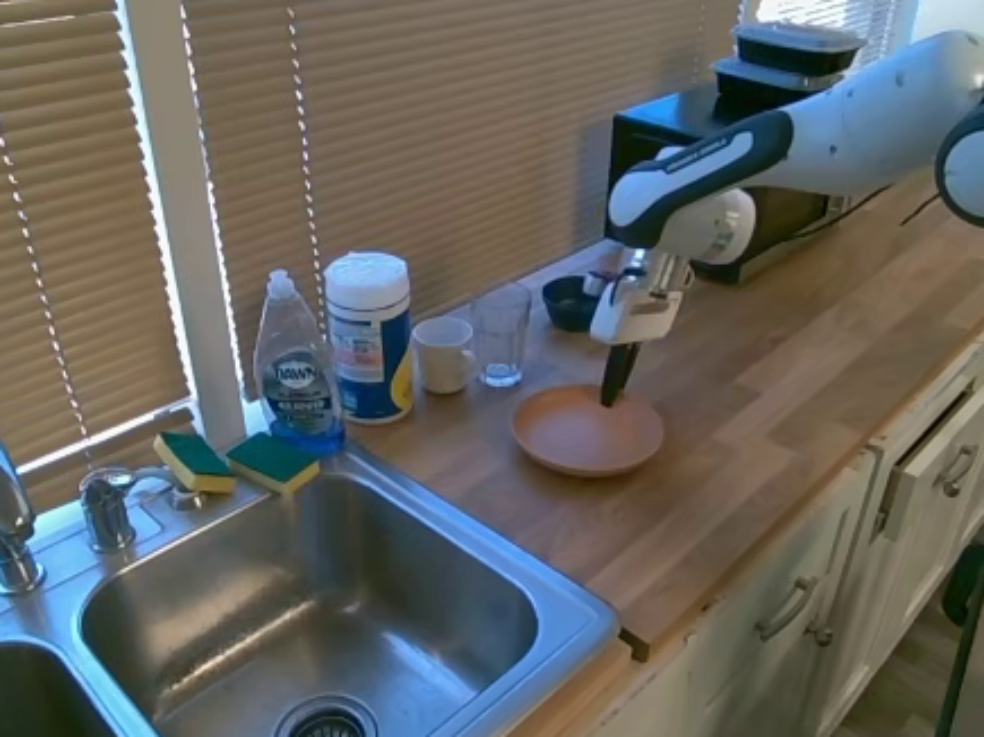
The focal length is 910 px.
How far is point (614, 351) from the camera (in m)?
1.202
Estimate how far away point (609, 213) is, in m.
1.052
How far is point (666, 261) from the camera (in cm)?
114.0
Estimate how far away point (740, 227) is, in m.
1.047
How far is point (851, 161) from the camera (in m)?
0.846
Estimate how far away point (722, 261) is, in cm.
107.9
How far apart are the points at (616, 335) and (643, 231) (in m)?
0.159
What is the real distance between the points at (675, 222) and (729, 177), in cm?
10.5
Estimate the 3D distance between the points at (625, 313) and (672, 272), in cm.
8.6
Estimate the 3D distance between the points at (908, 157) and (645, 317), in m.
0.420
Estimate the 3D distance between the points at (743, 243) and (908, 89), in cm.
29.6
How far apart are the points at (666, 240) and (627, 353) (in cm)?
21.0
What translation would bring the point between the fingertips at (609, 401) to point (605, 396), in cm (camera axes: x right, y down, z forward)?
-0.7, -0.6, -0.7
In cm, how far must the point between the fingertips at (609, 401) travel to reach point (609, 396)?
1.3
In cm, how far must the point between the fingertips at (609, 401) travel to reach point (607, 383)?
3.0
